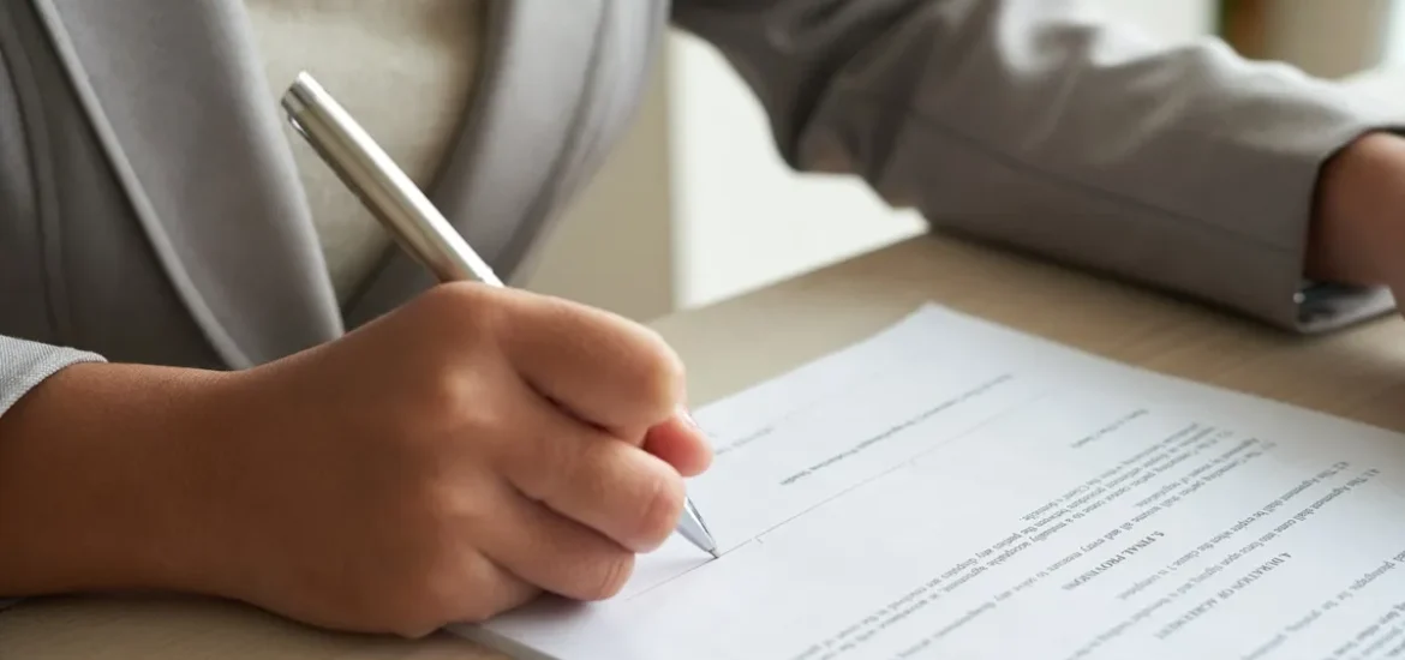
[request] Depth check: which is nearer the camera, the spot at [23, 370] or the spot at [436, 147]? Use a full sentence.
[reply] Between the spot at [23, 370] and the spot at [436, 147], the one more in the foreground is the spot at [23, 370].
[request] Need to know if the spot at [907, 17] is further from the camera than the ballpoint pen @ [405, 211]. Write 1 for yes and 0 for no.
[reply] 1
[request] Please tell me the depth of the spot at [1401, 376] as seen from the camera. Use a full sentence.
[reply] From the viewpoint of this photo, the spot at [1401, 376] is 22.0 inches away.
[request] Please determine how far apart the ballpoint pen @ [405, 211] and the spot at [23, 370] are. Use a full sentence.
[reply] As the crow flies, the ballpoint pen @ [405, 211] to the spot at [23, 370] is 3.3 inches.
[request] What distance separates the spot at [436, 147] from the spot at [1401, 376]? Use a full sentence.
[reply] Measured in 3D, the distance from the spot at [436, 147] to the spot at [1401, 376] is 10.4 inches.
